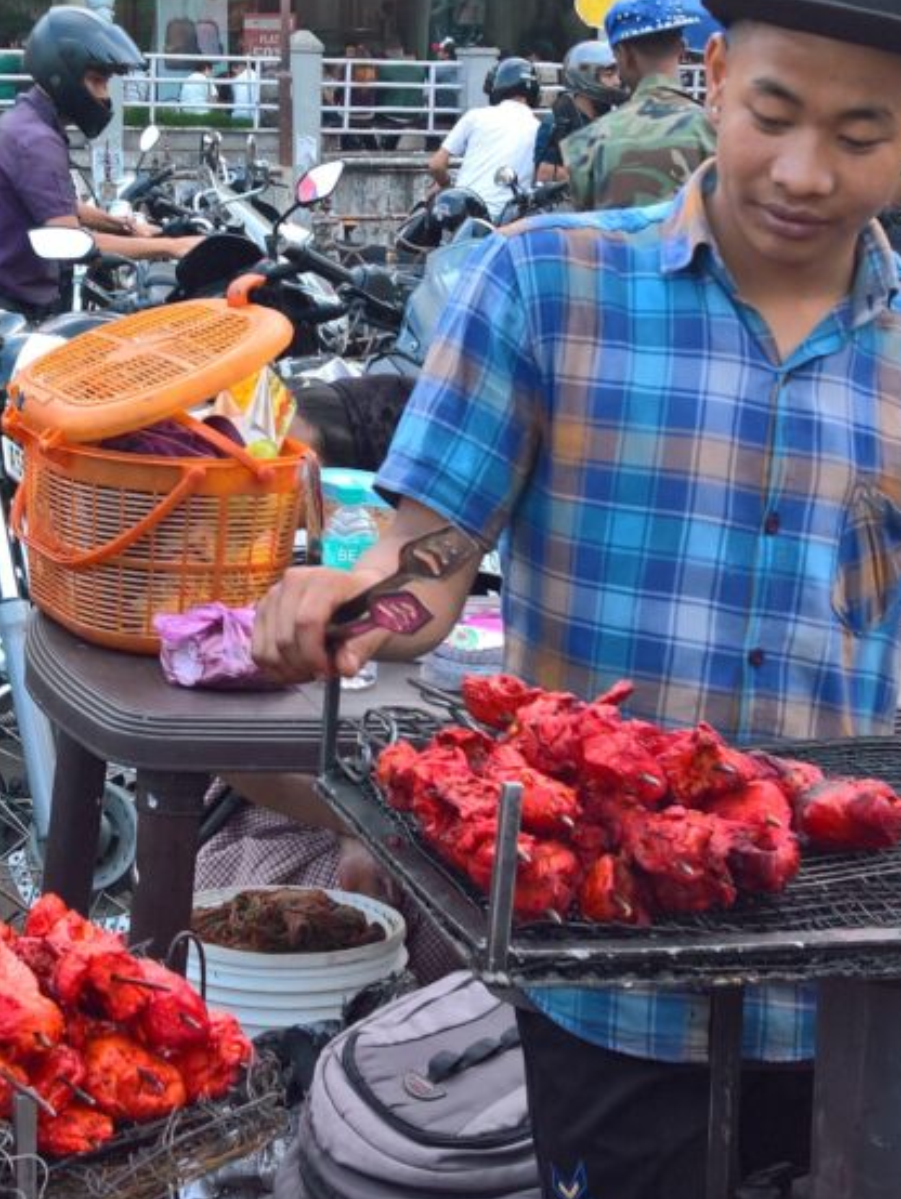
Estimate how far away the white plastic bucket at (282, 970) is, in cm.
385.4
